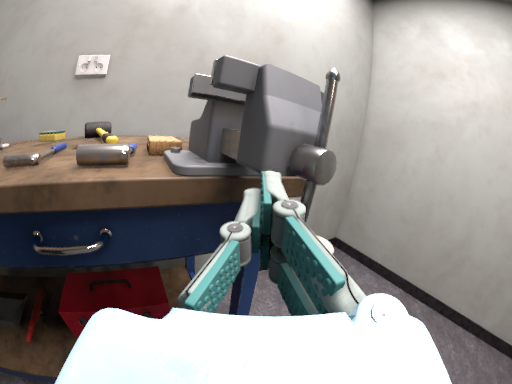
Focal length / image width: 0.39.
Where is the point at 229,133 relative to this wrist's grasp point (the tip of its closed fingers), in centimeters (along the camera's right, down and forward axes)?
(-3.6, -8.3, 10.4)

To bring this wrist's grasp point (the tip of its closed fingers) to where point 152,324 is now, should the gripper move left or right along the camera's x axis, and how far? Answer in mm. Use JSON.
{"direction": "left", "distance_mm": 25}

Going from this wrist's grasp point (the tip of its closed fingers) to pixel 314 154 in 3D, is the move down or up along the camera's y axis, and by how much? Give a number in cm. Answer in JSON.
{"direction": "up", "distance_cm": 4.0}

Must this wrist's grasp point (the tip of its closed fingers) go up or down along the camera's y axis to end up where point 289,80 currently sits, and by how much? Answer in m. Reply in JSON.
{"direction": "up", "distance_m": 0.112}

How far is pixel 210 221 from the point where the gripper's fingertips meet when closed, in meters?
0.223

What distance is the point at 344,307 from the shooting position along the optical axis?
44mm

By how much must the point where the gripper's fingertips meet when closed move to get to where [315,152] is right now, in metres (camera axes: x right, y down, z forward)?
(0.041, -0.042, 0.012)

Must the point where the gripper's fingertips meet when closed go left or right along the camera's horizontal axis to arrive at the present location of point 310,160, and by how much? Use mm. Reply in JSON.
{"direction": "right", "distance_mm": 37}

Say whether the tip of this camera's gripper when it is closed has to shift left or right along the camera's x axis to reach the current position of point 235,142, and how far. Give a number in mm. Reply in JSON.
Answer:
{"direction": "left", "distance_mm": 27}

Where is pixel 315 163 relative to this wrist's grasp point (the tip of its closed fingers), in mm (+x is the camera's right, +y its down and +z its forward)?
(39, -33, 9)

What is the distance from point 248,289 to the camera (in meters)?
0.458

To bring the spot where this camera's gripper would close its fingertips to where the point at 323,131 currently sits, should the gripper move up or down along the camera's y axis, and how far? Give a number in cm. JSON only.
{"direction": "up", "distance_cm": 5.9}

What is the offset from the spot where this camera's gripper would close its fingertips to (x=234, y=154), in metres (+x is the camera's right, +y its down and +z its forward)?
(-0.028, -0.055, 0.095)

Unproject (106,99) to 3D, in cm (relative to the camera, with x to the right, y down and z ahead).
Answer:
(-59.6, -36.9, 58.0)

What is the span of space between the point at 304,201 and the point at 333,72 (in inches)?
4.26

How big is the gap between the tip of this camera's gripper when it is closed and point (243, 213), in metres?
0.024

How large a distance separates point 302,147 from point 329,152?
0.074ft

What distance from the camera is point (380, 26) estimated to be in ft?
3.848

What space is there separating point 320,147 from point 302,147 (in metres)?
0.015

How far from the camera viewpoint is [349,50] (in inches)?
45.92
